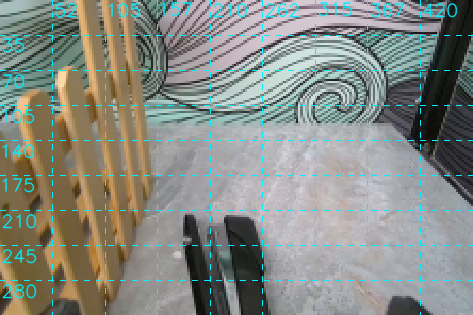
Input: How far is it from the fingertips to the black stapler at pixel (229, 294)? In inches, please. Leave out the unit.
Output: 5
